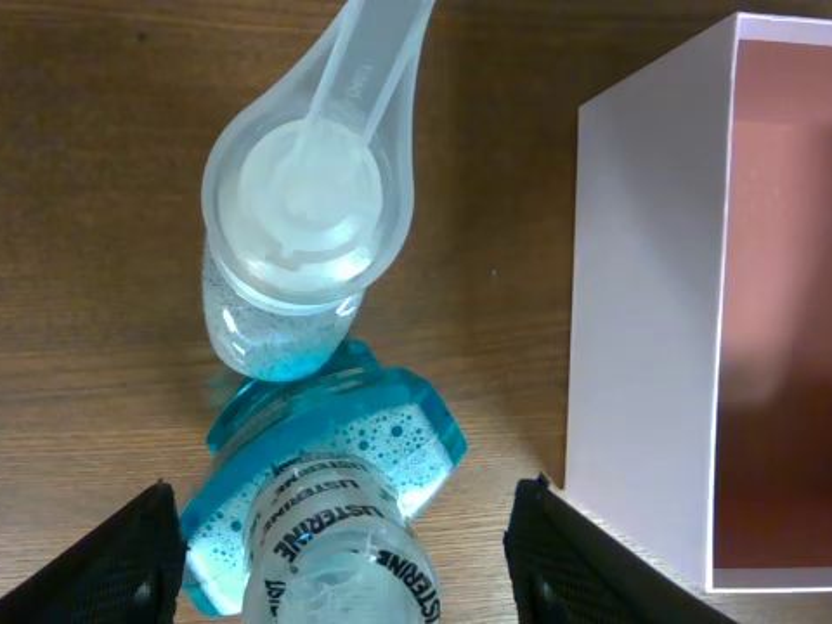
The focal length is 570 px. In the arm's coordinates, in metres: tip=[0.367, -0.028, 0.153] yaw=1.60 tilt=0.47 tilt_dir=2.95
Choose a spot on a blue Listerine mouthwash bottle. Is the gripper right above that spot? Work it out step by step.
Blue Listerine mouthwash bottle: at (338, 444)
Going straight down, the gripper lands at: (344, 512)
Gap right in the image ≈ 0.002 m
Gap up in the image ≈ 0.005 m
Image right, in the arm's axes = (cos(yaw), sin(yaw)) = (cos(1.60), sin(1.60)) = (-0.029, 1.000)
Image up, in the arm's axes = (-sin(yaw), cos(yaw)) = (-1.000, -0.029)
Move = gap right * image right + gap up * image up = 0.002 * (-0.029, 1.000) + 0.005 * (-1.000, -0.029) = (-0.005, 0.002) m
Target = tip + move = (0.367, -0.028) + (-0.005, 0.002) = (0.362, -0.026) m
Distance to move = sqrt((-0.005)^2 + 0.002^2) = 0.005 m
Lined up (within 0.02 m)? 0.005 < 0.02, so yes
